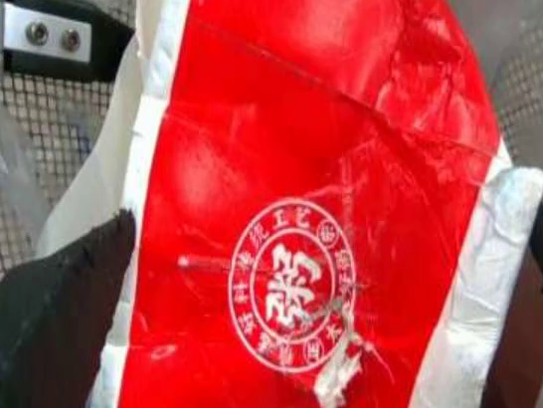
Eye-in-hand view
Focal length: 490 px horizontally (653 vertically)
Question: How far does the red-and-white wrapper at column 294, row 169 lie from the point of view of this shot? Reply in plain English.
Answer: From where the picture was taken, the red-and-white wrapper at column 294, row 169 is about 133 mm away.

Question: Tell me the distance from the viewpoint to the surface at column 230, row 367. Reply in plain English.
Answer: From where the picture was taken, the surface at column 230, row 367 is about 130 mm away.

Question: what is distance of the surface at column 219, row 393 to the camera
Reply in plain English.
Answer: From the viewpoint of this photo, the surface at column 219, row 393 is 130 mm away.

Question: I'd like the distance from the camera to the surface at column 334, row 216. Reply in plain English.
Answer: The surface at column 334, row 216 sits 131 mm from the camera.

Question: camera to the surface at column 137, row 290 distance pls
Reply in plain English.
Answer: From the lens, the surface at column 137, row 290 is about 131 mm away.

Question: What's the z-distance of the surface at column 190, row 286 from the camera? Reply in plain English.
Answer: The distance between the camera and the surface at column 190, row 286 comes out to 132 mm.

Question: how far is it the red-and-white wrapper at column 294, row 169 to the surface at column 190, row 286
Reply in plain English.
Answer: The straight-line distance between the red-and-white wrapper at column 294, row 169 and the surface at column 190, row 286 is 37 mm.

